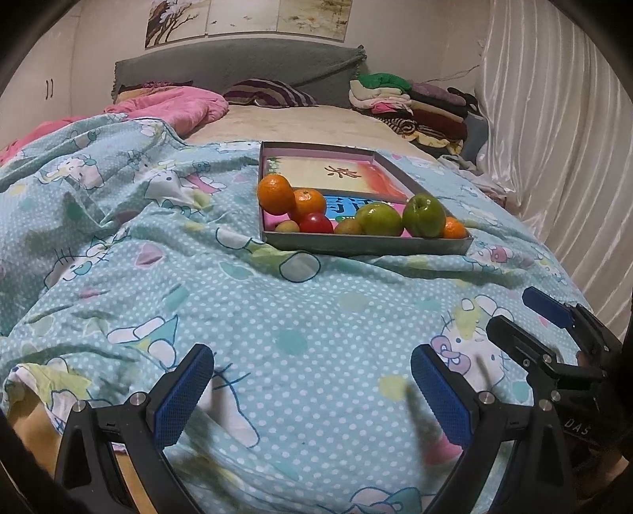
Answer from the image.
Width across the orange at (275, 195), please. Measure in mm. No need to be exact. Write numbers in words. Thirty-two millimetres.
What's the 3D distance the shallow box at (352, 177) to the orange at (275, 195) (mm)? No need to be exact. Write numbers in words. One hundred ninety-one millimetres.
Tell me which of the shallow box and the orange at (275, 195) sits nearer to the lens. The orange.
